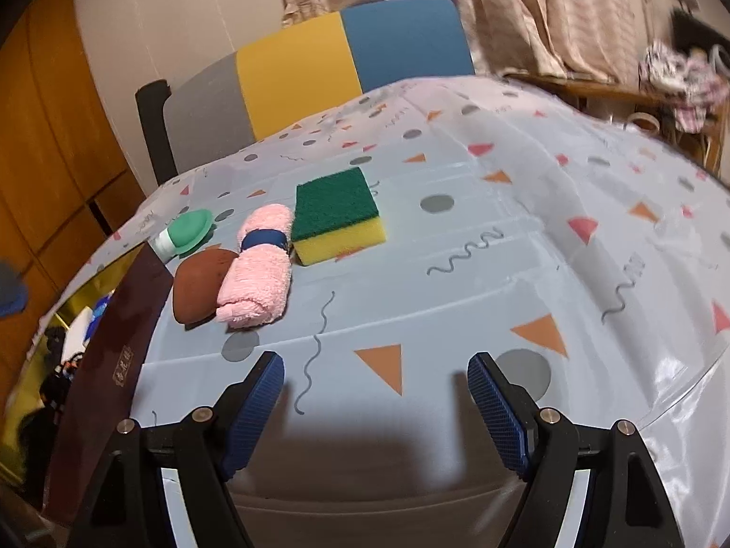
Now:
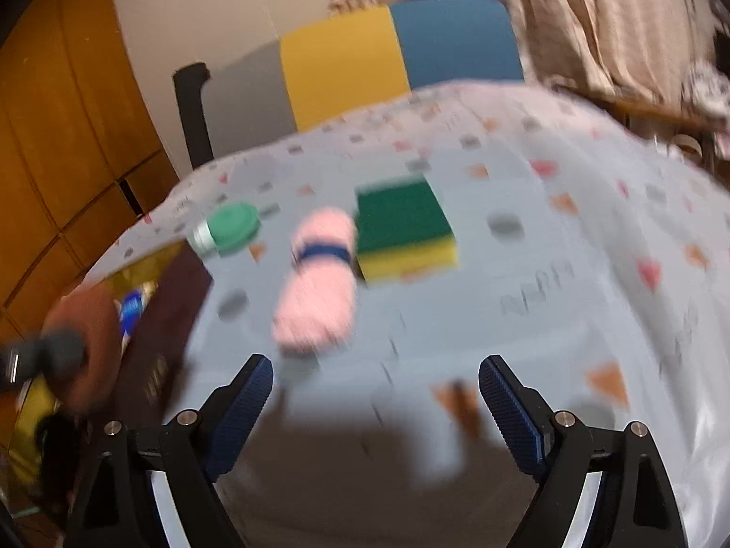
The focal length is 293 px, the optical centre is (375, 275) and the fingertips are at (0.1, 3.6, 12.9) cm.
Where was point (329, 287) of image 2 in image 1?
[263, 269]
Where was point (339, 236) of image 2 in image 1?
[279, 227]
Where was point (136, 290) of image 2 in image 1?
[106, 296]
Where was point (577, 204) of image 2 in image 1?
[511, 176]
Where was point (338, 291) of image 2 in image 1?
[272, 272]
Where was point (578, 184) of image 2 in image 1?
[514, 159]
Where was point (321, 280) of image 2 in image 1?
[257, 263]
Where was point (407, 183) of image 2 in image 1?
[343, 174]
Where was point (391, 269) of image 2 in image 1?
[326, 253]
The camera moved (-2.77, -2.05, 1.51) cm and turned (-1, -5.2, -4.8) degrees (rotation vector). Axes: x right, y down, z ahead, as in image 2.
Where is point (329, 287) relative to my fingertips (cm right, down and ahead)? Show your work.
Same point in image 1: (263, 269)
Lens distortion: too large to triangulate
Depth by eye ≈ 17.3 cm
Right of the camera = (x − centre x) × depth ÷ focal length = (329 − 375) × 17.3 ÷ 293 = -2.7 cm
Down from the camera = (y − centre y) × depth ÷ focal length = (287 − 275) × 17.3 ÷ 293 = 0.7 cm
Offset = (right, down, depth) − fingertips = (-2.7, 0.7, 17.3) − (0.1, 3.6, 12.9) = (-2.8, -2.9, 4.4) cm
Is that point where the fingertips would close? no
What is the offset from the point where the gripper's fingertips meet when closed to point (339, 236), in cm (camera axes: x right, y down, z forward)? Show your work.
Same point in image 1: (279, 227)
Lens distortion: too large to triangulate
Depth by eye ≈ 21.5 cm
Right of the camera = (x − centre x) × depth ÷ focal length = (339 − 375) × 21.5 ÷ 293 = -2.6 cm
Down from the camera = (y − centre y) × depth ÷ focal length = (236 − 275) × 21.5 ÷ 293 = -2.9 cm
Offset = (right, down, depth) − fingertips = (-2.6, -2.9, 21.5) − (0.1, 3.6, 12.9) = (-2.7, -6.5, 8.6) cm
Is that point where the fingertips would close? no
